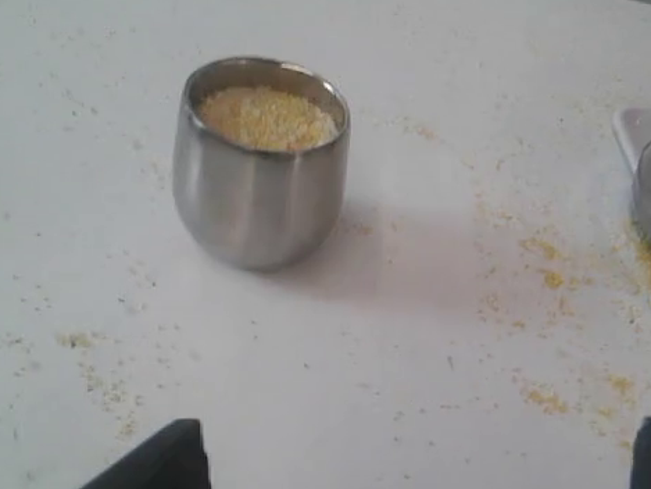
Quick check: width of the small steel cup (centimetres)?
6.9
